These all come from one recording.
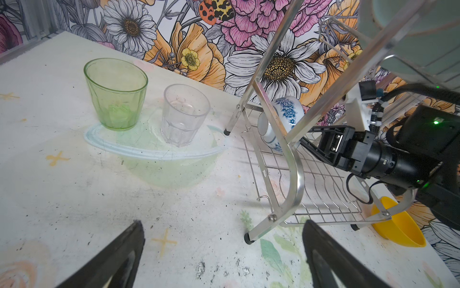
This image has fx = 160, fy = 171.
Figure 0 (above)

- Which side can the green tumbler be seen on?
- left
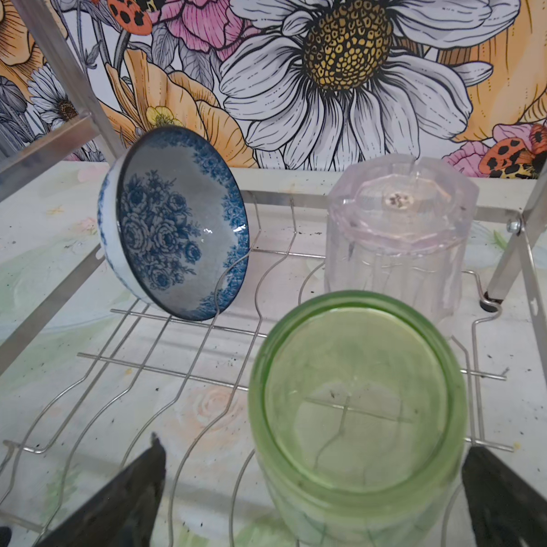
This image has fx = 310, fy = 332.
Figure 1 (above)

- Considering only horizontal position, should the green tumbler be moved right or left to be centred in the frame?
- left
